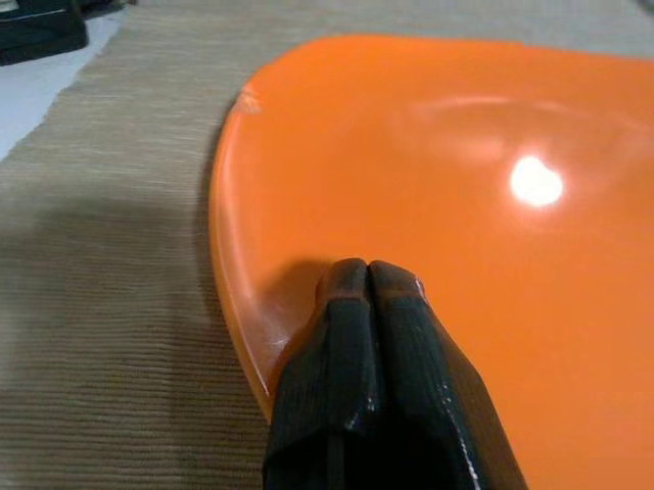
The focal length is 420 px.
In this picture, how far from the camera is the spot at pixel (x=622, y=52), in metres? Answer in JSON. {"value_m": 0.238}
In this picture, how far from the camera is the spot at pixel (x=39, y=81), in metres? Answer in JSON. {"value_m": 0.209}
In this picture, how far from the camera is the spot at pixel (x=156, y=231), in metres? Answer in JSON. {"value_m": 0.134}
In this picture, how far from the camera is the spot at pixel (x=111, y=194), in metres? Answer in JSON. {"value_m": 0.148}
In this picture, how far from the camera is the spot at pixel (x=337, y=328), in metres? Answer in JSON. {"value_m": 0.066}
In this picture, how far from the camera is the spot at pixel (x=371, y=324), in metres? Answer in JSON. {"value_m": 0.069}
